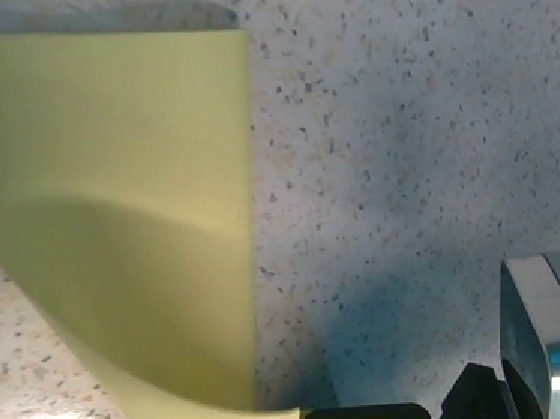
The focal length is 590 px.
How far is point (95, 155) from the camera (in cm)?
12.9
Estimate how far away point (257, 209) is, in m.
0.17
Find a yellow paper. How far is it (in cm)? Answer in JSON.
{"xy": [86, 152], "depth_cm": 12.7}
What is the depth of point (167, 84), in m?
0.14
